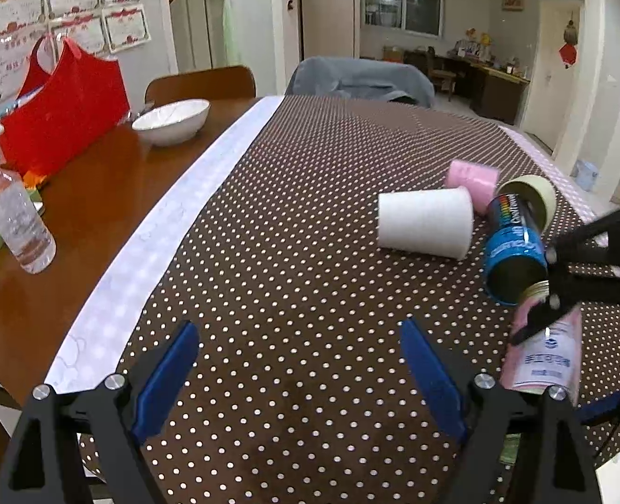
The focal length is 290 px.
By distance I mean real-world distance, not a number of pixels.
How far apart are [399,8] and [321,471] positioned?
5.24 meters

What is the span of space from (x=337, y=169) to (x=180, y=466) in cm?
39.1

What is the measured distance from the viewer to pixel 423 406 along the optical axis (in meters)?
0.17

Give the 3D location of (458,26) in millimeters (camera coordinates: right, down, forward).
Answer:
(2557, -3708, 3188)

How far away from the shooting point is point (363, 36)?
3646 mm

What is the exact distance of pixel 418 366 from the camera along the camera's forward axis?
0.10 meters

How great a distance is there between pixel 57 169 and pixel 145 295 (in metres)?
0.58

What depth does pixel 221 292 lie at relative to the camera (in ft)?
0.80

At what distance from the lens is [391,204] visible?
25.2 centimetres

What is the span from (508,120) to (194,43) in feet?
13.67

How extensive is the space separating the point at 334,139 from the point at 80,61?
69.8 cm

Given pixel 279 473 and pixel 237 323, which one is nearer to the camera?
pixel 279 473

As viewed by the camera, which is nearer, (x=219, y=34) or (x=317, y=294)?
(x=317, y=294)

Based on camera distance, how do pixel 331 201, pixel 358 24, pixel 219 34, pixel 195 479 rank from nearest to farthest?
pixel 195 479, pixel 331 201, pixel 219 34, pixel 358 24

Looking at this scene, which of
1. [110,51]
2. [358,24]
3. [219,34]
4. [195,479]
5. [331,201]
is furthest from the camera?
[358,24]

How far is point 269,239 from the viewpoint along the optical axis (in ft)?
0.96

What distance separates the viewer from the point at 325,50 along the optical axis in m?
3.25

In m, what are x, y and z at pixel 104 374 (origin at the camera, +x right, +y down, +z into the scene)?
(-0.168, 0.104, 0.177)

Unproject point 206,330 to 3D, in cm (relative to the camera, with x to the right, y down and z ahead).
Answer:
(-8.3, 6.4, 21.6)

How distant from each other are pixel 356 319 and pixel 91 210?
41.1cm

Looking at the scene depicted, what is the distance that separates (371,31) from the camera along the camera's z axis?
11.722 ft

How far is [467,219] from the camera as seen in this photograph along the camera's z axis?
226mm
